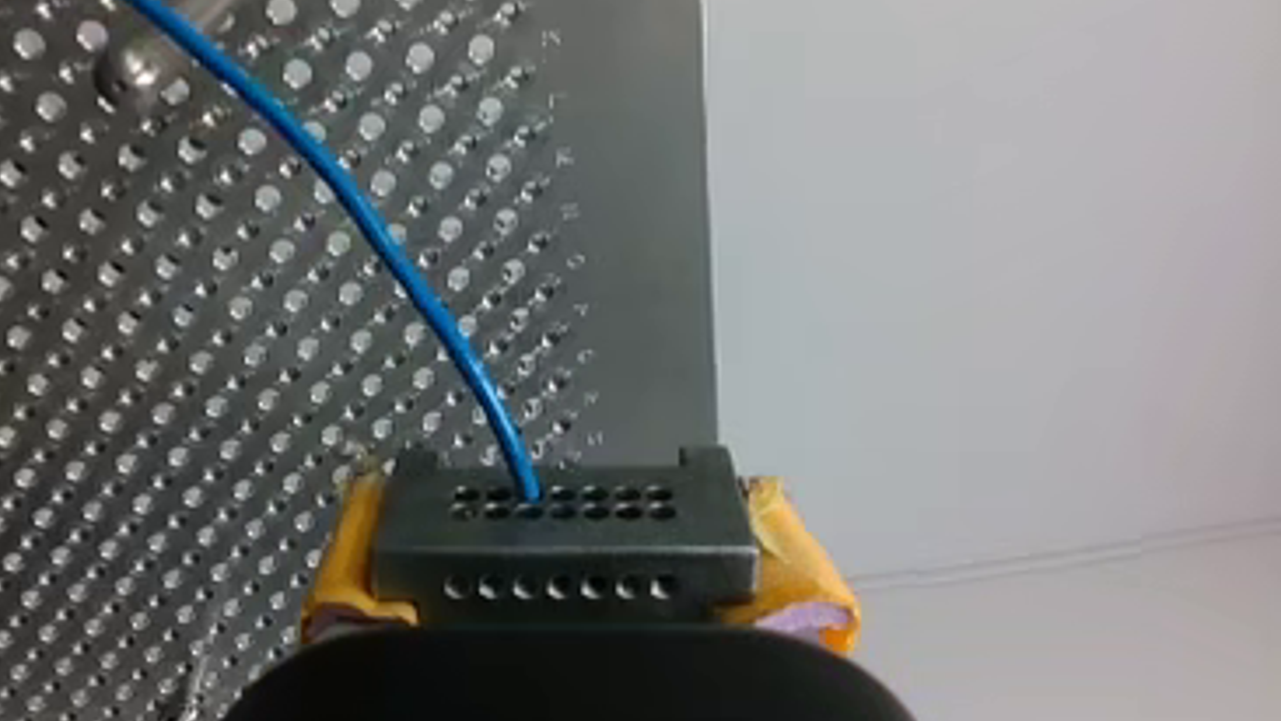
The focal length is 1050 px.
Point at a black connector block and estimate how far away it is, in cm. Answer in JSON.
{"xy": [568, 530], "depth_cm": 11.4}
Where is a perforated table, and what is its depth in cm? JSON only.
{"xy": [57, 442], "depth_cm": 40.8}
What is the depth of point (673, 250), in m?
0.385
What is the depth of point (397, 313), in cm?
39.0
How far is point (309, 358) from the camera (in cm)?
39.7
